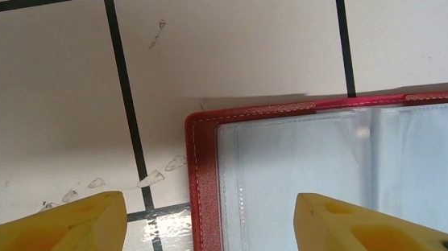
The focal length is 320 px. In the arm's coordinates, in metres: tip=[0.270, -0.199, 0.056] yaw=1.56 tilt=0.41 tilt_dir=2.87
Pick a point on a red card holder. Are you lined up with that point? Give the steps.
Red card holder: pixel (203, 203)
Going straight down, the gripper lands at: (197, 161)
Offset right in the image ~ 0.003 m
Offset up in the image ~ -0.020 m
Image right, in the arm's axes = (cos(yaw), sin(yaw)) = (cos(1.56), sin(1.56)) = (0.011, 1.000)
Image up, in the arm's axes = (-sin(yaw), cos(yaw)) = (-1.000, 0.011)
Move = offset right * image right + offset up * image up = 0.003 * (0.011, 1.000) + (-0.020) * (-1.000, 0.011) = (0.020, 0.003) m
Goal = tip + move = (0.270, -0.199) + (0.020, 0.003) = (0.290, -0.196) m
Length of the move = sqrt(0.020**2 + 0.003**2) = 0.02022 m
Lined up (within 0.02 m)? 0.02022 >= 0.02, so no
